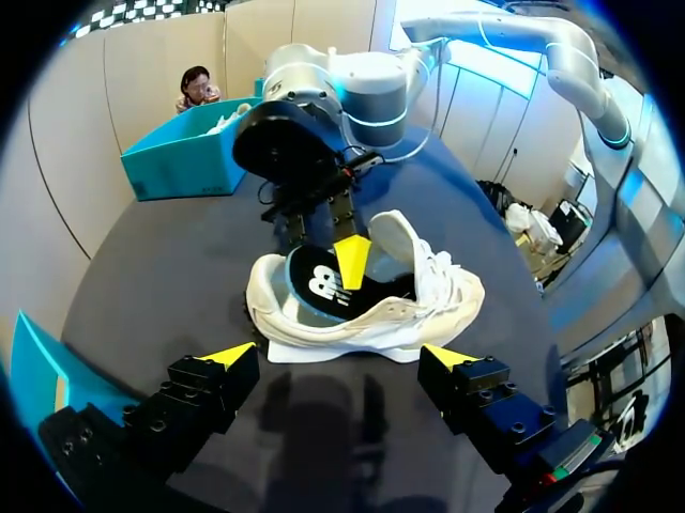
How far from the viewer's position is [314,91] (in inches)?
7.43

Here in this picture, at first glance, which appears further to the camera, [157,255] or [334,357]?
[157,255]

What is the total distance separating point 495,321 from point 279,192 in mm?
353

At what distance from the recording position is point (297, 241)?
8.24 inches

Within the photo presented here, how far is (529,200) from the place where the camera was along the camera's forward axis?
1.929 metres

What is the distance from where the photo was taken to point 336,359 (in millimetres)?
243

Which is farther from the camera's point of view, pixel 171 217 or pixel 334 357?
pixel 171 217

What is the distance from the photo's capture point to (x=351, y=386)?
225 millimetres

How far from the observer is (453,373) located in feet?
0.230

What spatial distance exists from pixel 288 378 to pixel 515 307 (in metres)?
0.380

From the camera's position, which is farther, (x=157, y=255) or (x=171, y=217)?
(x=171, y=217)

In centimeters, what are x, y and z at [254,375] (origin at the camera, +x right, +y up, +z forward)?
(-4.0, -5.3, 9.1)

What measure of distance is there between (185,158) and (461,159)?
7.818 ft

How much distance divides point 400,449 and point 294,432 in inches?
4.63

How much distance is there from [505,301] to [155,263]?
1.991 ft

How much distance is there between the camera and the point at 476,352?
25.6 centimetres

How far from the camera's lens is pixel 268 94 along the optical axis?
7.93 inches

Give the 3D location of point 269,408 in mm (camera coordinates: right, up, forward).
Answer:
(-77, -159, 198)

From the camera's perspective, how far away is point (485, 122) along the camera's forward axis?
1.525 meters

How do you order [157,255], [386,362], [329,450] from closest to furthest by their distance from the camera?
[329,450], [386,362], [157,255]

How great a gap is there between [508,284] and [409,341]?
279 millimetres

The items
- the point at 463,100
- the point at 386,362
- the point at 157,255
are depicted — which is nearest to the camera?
the point at 386,362

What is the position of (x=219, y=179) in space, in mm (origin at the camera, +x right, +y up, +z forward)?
(-238, 164, 381)
